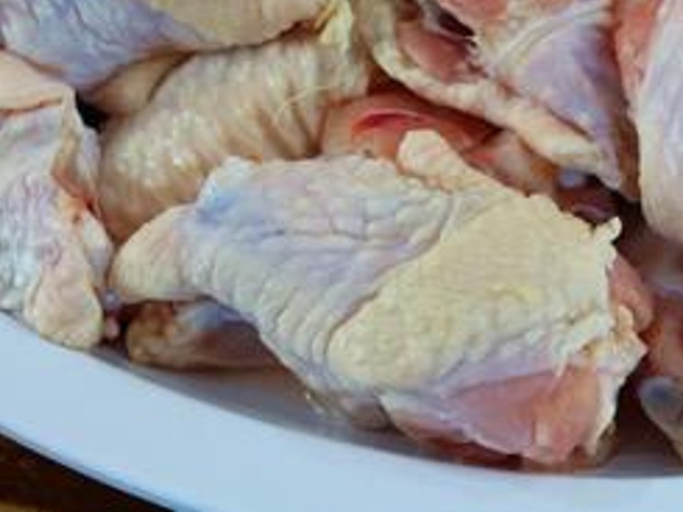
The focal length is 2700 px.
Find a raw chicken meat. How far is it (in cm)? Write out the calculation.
Pixel: (409, 296)
Edge pixels: (150, 223), (634, 362)
Size in pixels = √((634 − 150)² + (362 − 223)²) = 504 px
Real size ≈ 8.6 cm
Distance = focal length × real size / size in pixels = 2700 × 8.6 / 504 = 46.1 cm
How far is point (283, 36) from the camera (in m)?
0.50
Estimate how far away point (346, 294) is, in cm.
45.9
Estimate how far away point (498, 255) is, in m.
0.46
